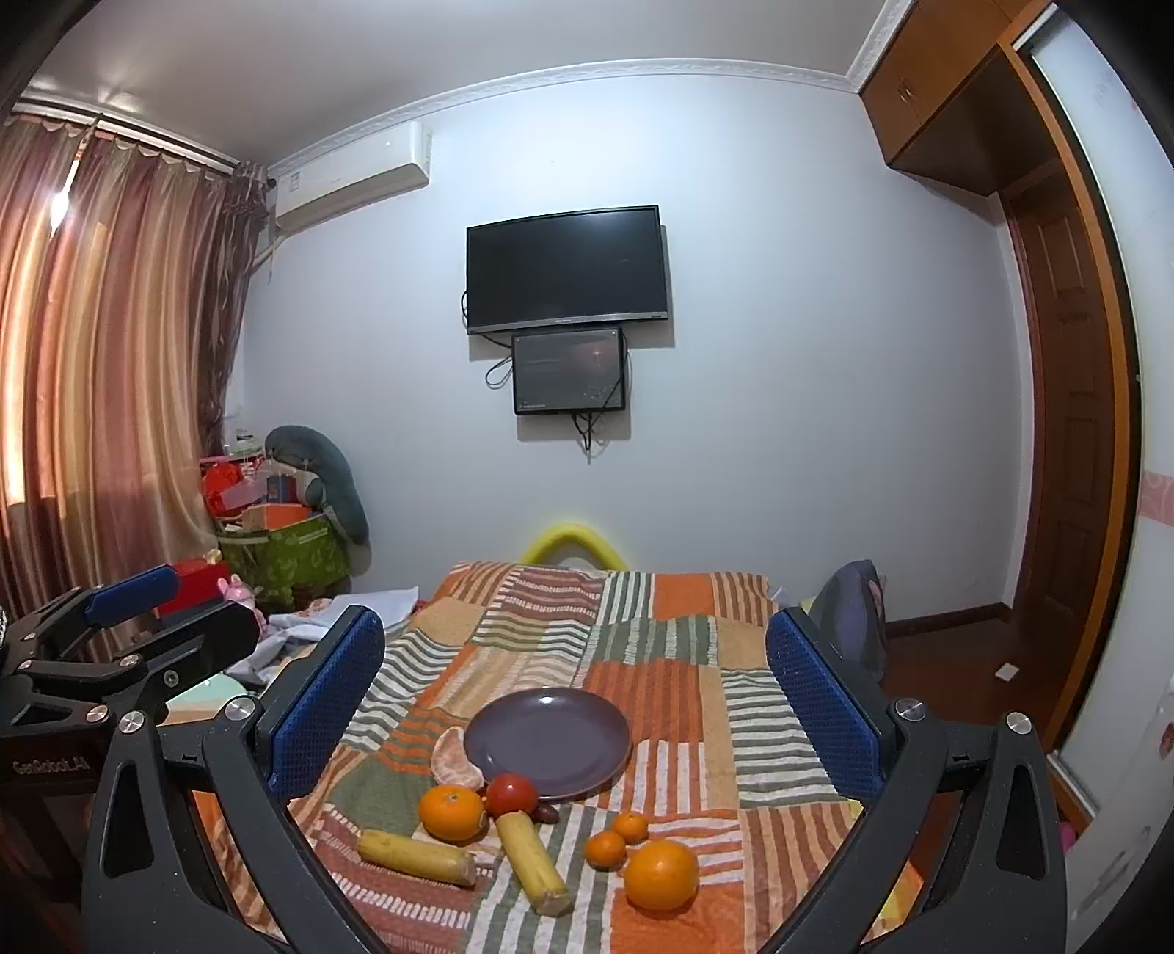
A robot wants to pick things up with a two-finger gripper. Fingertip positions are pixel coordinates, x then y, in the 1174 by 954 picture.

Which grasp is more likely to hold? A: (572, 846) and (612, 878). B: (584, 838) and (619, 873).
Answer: B

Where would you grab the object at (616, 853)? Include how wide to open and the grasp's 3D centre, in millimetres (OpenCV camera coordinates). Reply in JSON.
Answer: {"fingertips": [[572, 851], [638, 853]], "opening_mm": 59, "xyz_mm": [27, 325, 306]}

